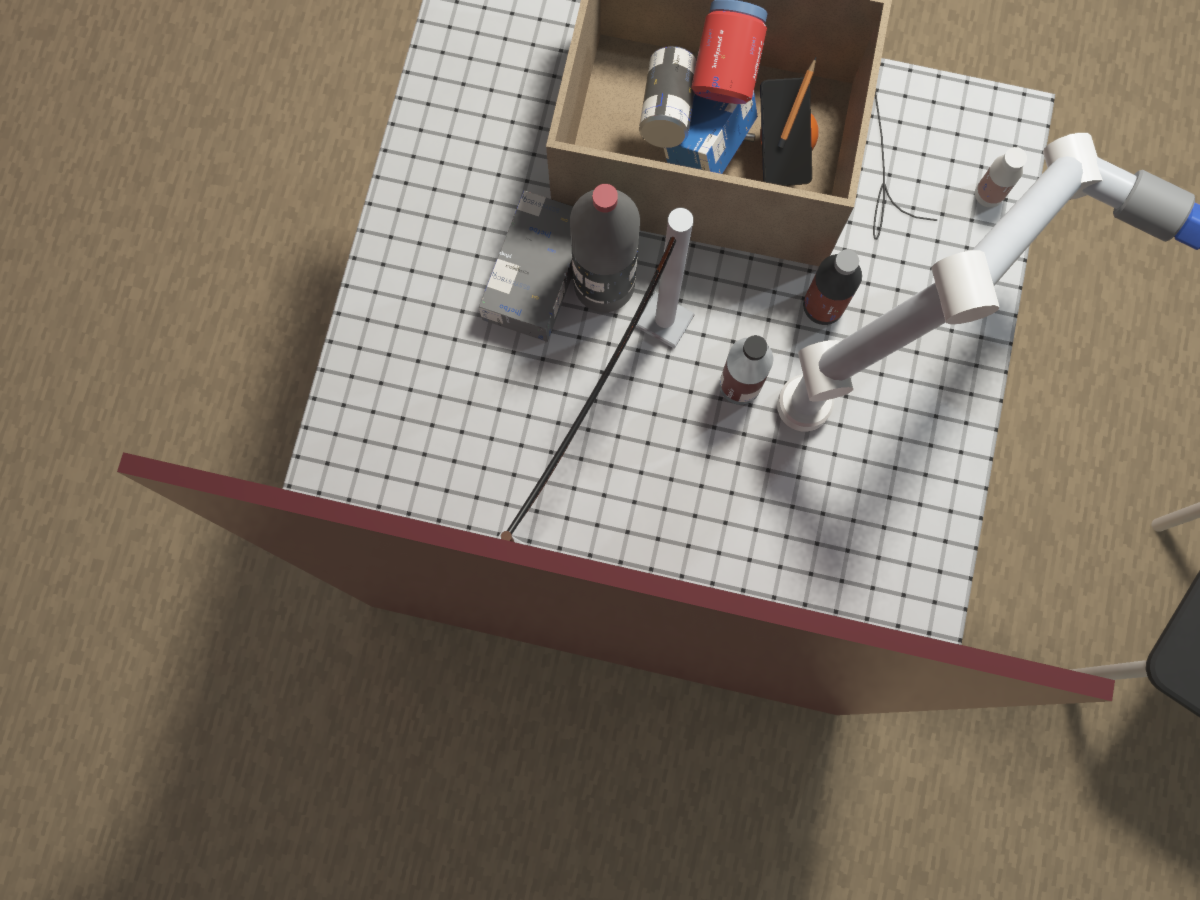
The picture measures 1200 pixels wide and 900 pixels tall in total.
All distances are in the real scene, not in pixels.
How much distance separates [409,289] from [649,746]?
1172mm

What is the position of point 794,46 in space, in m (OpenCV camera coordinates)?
(0.278, -0.577, 1.849)

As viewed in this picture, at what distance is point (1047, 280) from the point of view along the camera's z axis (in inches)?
110.31

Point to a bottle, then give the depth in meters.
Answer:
(746, 369), 1.673 meters

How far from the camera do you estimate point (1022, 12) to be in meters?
2.94

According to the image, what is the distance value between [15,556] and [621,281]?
161.8 cm

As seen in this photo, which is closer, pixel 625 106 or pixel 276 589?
pixel 625 106

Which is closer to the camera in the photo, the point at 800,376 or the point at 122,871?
the point at 800,376

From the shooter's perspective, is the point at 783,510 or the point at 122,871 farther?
the point at 122,871

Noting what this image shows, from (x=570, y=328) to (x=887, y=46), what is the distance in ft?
4.85

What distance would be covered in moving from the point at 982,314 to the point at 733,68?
1.644ft

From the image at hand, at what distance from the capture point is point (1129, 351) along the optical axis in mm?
2768

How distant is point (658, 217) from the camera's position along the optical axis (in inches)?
71.14

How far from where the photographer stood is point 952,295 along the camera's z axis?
1.37m

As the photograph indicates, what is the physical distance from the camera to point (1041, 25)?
2929 mm

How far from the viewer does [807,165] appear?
1.81 meters

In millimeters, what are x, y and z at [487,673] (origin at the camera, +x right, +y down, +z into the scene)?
(-228, 453, 2626)

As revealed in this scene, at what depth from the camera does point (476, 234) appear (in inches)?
73.49
